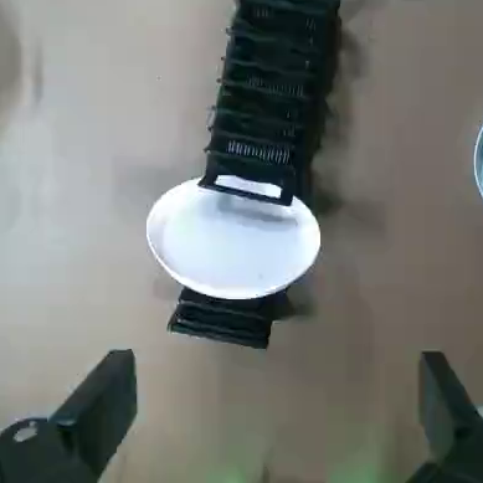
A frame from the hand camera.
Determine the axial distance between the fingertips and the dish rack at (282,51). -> approximately 414 mm
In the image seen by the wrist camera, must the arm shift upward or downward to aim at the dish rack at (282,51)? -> up
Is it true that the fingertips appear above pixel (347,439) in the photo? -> yes
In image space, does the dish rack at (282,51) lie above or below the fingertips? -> above
